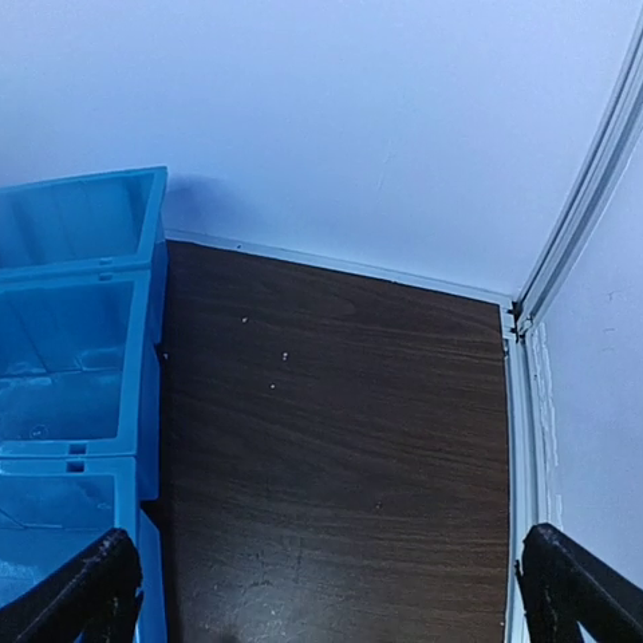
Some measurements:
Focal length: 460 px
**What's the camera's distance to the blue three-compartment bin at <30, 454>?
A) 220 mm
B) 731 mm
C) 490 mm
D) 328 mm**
A

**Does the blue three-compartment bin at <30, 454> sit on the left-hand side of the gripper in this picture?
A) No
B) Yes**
B

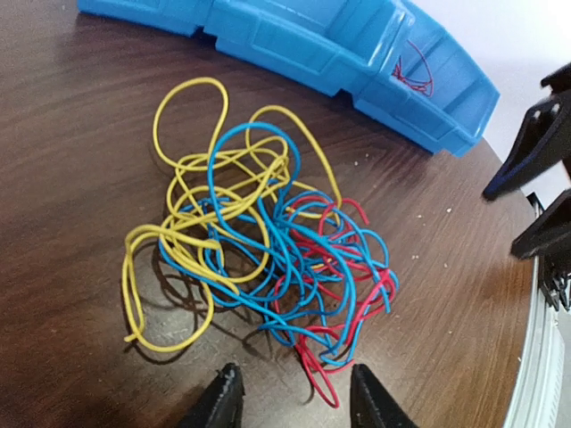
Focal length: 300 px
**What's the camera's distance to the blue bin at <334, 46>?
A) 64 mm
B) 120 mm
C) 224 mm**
C

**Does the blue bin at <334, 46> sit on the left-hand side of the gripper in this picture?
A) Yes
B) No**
B

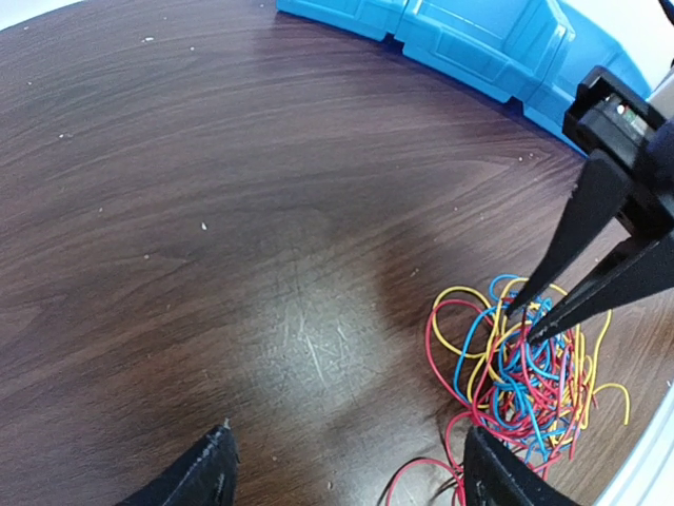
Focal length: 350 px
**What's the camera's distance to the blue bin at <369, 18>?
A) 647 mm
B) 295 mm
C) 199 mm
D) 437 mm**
B

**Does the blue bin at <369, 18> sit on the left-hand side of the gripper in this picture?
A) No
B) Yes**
A

